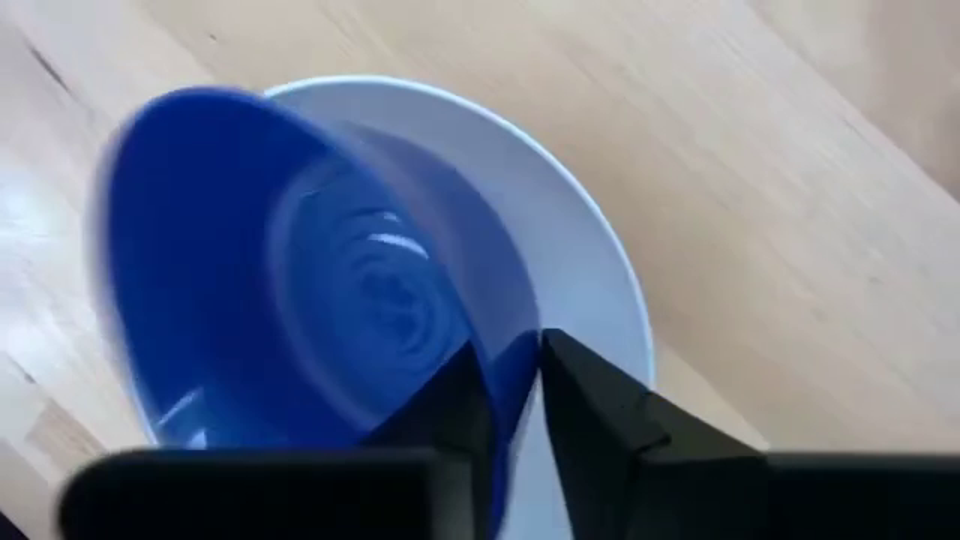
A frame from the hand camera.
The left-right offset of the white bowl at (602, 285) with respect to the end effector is 0.034 metres right.
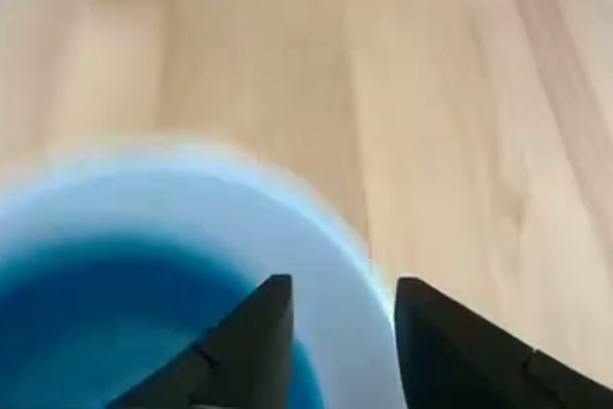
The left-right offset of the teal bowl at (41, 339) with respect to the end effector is 0.079 metres left.
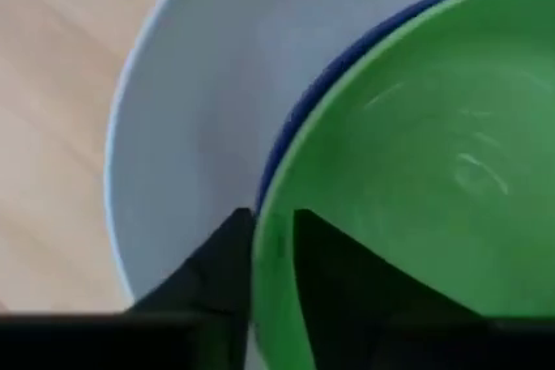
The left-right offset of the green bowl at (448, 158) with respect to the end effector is 0.057 metres right.
